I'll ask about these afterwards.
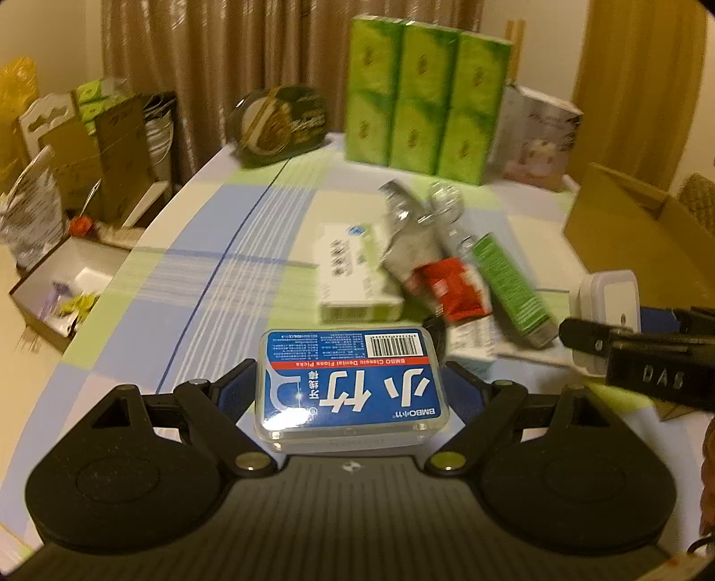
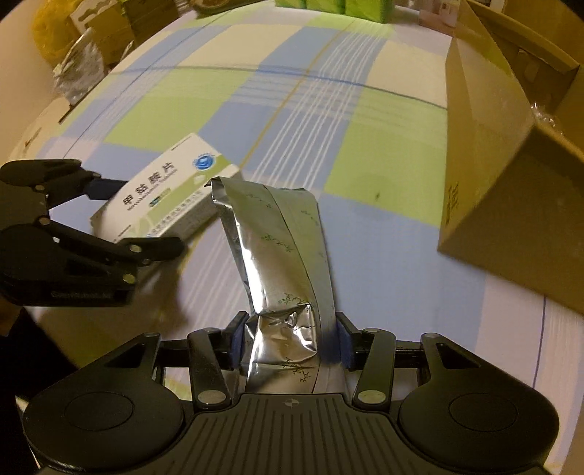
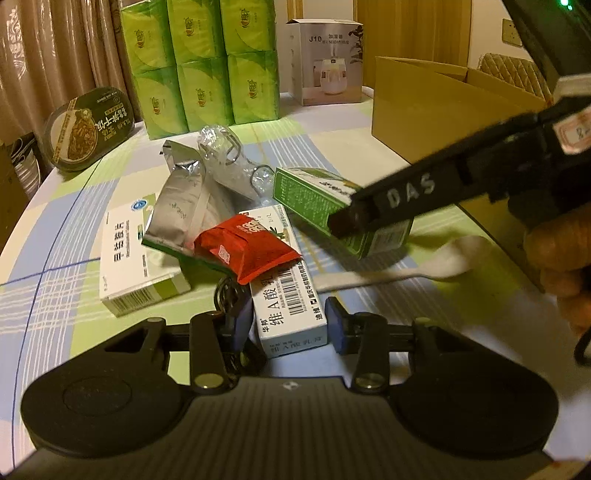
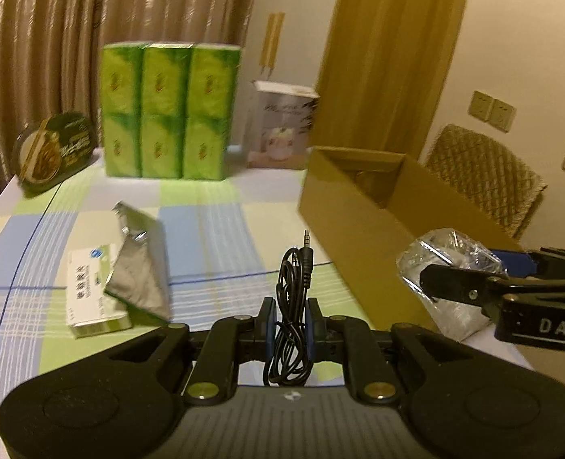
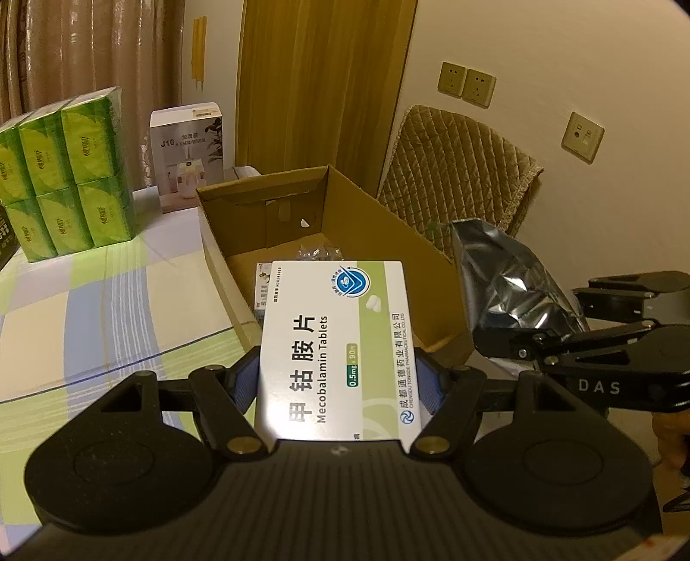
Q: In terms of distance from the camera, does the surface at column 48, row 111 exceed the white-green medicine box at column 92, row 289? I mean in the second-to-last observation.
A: yes
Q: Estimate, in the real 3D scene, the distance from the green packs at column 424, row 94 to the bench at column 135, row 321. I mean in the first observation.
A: ~49.5 centimetres
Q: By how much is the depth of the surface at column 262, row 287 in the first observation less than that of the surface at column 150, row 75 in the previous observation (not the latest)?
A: 11.8 centimetres
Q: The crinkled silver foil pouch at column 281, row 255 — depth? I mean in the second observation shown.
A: ~11.8 centimetres
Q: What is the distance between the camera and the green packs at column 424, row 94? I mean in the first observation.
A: ~45.1 centimetres
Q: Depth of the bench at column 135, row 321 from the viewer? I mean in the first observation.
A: ~26.4 centimetres
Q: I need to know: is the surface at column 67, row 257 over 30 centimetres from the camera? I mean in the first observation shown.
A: yes
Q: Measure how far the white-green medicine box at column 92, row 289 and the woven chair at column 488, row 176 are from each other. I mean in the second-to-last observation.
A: ~96.6 centimetres
